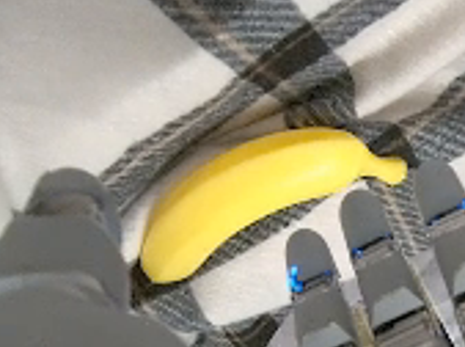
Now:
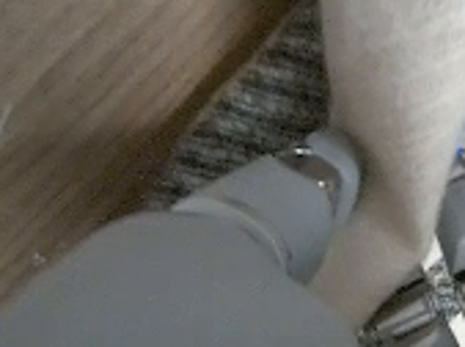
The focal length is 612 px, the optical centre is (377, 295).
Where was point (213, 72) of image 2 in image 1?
out of view
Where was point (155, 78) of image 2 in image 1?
out of view
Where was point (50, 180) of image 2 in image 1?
out of view
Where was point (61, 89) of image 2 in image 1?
out of view
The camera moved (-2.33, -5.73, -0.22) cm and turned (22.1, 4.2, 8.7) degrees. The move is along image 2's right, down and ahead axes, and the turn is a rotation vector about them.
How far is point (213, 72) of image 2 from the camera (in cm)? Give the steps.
In image 1: out of view, so can't triangulate
Depth ~ 14.1 cm
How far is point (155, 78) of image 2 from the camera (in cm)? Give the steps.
In image 1: out of view, so can't triangulate
Depth ~ 13.3 cm
